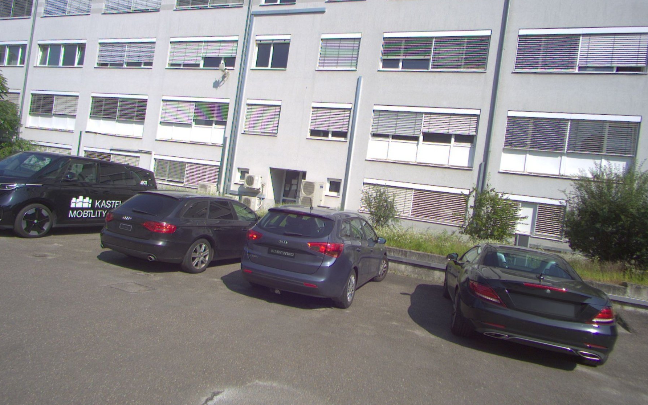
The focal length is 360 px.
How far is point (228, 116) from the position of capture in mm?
17754

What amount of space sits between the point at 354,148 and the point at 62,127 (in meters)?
18.5

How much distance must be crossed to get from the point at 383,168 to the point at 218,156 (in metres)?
8.26

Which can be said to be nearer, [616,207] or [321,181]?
[616,207]

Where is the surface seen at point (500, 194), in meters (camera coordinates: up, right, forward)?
(0.25, 5.87, 12.02)

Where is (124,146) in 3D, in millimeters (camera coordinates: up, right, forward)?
(3007, -11125, 19875)

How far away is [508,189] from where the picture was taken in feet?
45.1

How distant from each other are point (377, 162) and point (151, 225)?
35.8 ft

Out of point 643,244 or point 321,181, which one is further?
point 321,181

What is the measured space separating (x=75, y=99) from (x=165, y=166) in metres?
8.06

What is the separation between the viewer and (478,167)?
14.1 m

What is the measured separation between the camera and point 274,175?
17.5 metres

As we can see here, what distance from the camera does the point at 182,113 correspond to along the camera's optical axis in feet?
61.7

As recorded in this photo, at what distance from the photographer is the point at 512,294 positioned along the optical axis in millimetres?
4325

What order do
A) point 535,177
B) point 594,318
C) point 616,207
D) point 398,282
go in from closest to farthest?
point 594,318 → point 398,282 → point 616,207 → point 535,177

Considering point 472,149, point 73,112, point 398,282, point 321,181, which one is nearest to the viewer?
point 398,282

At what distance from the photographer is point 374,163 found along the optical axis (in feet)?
50.5

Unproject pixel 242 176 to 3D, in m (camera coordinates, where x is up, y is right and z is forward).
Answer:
(1.24, -4.04, 17.66)

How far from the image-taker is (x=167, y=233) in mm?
5930

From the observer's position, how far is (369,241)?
6.73 metres

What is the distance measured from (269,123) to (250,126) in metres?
1.00

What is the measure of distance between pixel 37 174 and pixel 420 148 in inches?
498

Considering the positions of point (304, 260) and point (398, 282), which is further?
point (398, 282)
